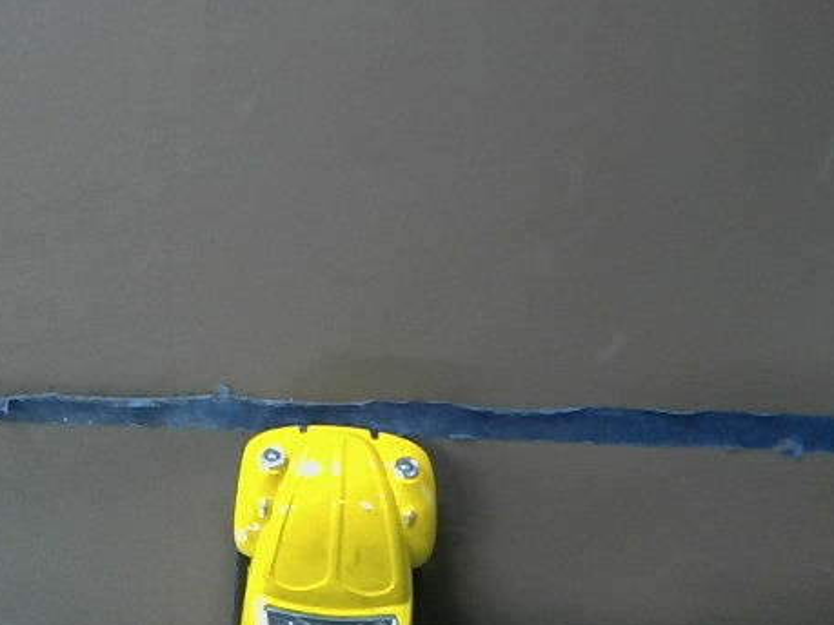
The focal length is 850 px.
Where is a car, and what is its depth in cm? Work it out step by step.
Position in the image: (337, 500)
Edges: (235, 537), (435, 537)
Size in pixels = 435 - 235 = 200 px
Real size ≈ 4.6 cm
Distance from the camera = focal length · real size / size in pixels = 850 · 4.6 / 200 = 19.5 cm
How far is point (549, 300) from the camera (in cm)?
21.0
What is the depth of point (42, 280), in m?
0.211
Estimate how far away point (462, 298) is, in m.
0.210
